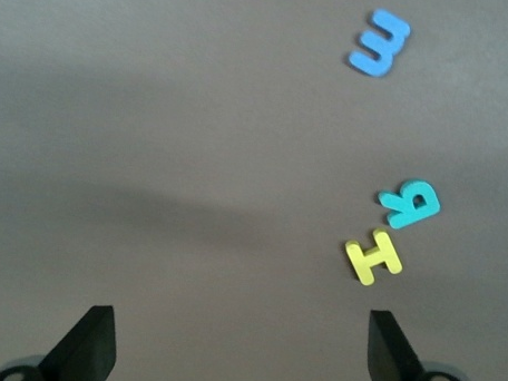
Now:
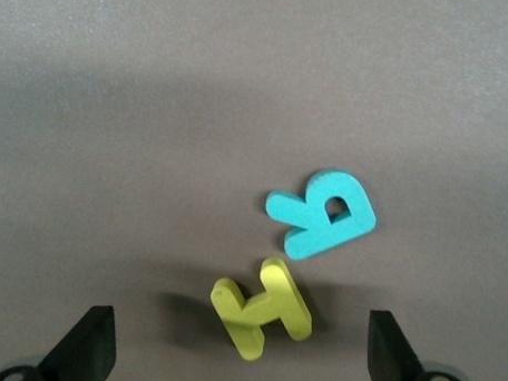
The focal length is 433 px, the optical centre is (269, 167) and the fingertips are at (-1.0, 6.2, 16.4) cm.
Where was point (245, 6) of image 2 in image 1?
[371, 91]
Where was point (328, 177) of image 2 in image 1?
[414, 184]
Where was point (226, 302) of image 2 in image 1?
[355, 252]
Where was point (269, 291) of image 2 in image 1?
[379, 246]
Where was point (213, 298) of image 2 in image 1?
[347, 249]
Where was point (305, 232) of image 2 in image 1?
[401, 213]
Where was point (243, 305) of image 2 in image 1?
[363, 254]
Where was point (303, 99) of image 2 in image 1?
[401, 141]
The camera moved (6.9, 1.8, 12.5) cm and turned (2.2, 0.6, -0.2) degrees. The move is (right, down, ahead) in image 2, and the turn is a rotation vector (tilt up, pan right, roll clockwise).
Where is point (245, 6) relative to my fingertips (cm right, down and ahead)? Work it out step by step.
In image 1: (371, 91)
Lens distortion: small
Without the rotation = (371, 91) rotated by (-2.2, -0.6, 0.2) degrees = (366, 109)
Disparity in x = 366 - 245 = 121 px
Pixels from centre = 366 - 269 = 97 px
Depth = (focal length * move right - pixels from centre * move ahead) / disparity = (433 * 6.9 - 97 * 12.5) / 121 = (2987.7 - 1212.5) / 121 = 1775.2 / 121 = 14.7 cm
Right of the camera = (x - centre x) * depth / focal length = (245 - 269) * 14.7 / 433 = -0.8 cm
Down from the camera = (y - centre y) * depth / focal length = (6 - 167) * 14.7 / 433 = -5.5 cm
From the fingertips = (right, down, depth) - fingertips = (-0.8, -5.5, 14.7) - (-1.0, 6.2, 16.4) = (0.2, -11.7, -1.7) cm
Between the fingers? no
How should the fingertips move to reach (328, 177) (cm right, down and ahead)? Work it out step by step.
In image 1: (414, 184)
Lens distortion: small
Without the rotation = (414, 184) rotated by (-2.2, -0.6, 0.2) degrees = (409, 201)
Disparity in x = 409 - 328 = 81 px
Pixels from centre = 409 - 269 = 140 px
Depth = (focal length * move right - pixels from centre * move ahead) / disparity = (433 * 6.9 - 140 * 12.5) / 81 = (2987.7 - 1750) / 81 = 1237.7 / 81 = 15.3 cm
Right of the camera = (x - centre x) * depth / focal length = (328 - 269) * 15.3 / 433 = 2.1 cm
Down from the camera = (y - centre y) * depth / focal length = (177 - 167) * 15.3 / 433 = 0.4 cm
From the fingertips = (right, down, depth) - fingertips = (2.1, 0.4, 15.3) - (-1.0, 6.2, 16.4) = (3.1, -5.8, -1.1) cm
Between the fingers? no
